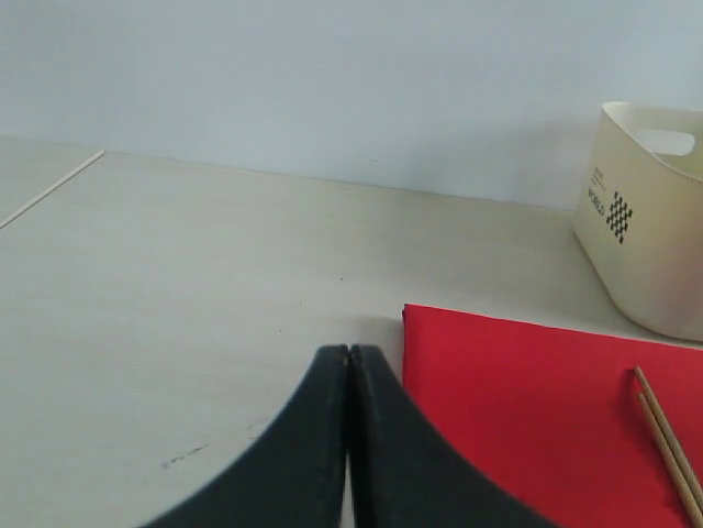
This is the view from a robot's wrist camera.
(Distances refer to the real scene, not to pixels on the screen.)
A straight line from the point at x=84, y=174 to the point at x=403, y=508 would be 55.4 centimetres long.
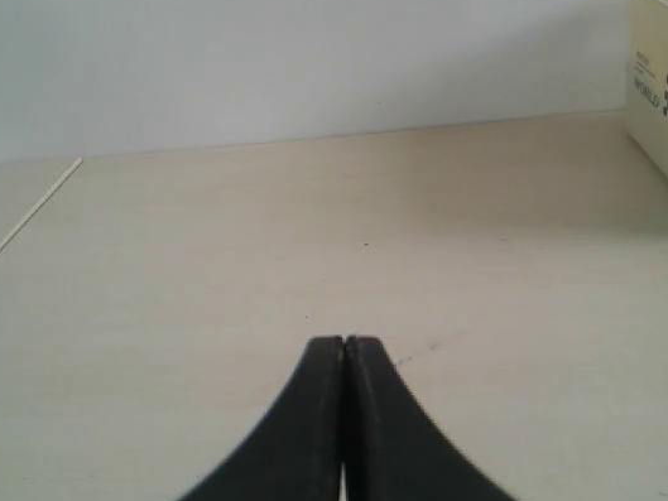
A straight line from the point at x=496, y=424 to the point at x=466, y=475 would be 28.1 centimetres long.
